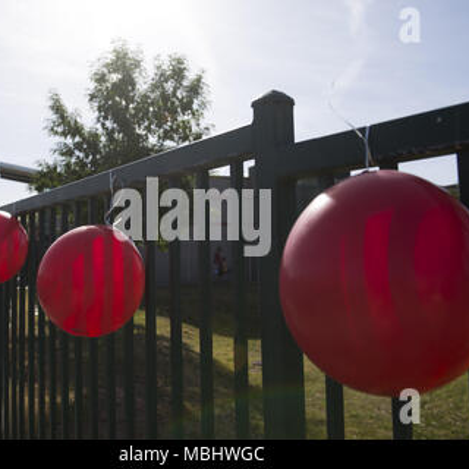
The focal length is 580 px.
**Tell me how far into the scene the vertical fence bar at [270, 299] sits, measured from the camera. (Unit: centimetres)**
134.9

